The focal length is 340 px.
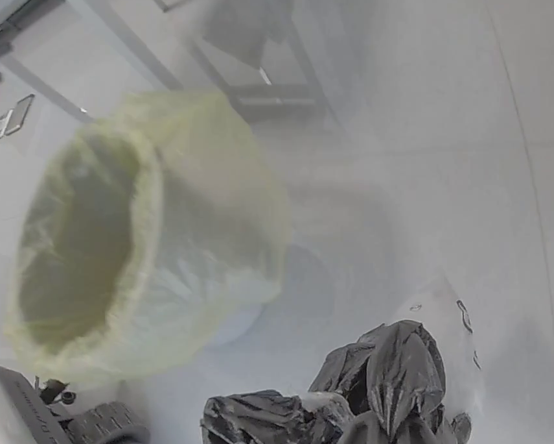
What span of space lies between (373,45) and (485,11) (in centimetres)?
28.6

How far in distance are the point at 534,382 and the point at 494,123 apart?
0.428 meters

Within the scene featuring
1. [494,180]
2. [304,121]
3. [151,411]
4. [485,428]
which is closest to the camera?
[485,428]

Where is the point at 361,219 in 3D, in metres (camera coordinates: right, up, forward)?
(0.129, 0.004, 0.513)

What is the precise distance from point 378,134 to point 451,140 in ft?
0.423

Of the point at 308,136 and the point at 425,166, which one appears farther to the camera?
the point at 308,136

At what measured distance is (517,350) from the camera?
13.49 inches

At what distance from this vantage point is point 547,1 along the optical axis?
1.722ft

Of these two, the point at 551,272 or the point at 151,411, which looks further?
the point at 151,411

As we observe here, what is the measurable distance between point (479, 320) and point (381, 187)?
0.846 feet

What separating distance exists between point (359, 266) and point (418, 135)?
251 mm

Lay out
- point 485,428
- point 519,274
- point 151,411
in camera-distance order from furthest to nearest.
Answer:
point 151,411 → point 519,274 → point 485,428

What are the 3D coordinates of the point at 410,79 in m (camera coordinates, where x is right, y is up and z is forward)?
(0.239, 0.277, 0.579)

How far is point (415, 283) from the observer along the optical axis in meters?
0.439

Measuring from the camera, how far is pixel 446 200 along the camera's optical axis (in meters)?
0.467

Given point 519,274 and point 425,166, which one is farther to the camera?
point 425,166

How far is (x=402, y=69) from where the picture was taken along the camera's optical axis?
59.5cm

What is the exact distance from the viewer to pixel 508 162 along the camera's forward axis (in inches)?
17.59

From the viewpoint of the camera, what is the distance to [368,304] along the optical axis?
457 mm

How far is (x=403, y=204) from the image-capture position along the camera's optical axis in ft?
1.619

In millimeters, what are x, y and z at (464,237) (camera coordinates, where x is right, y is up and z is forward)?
(268, -20, 433)

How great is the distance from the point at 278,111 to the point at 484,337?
1.827 ft

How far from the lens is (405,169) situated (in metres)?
0.517
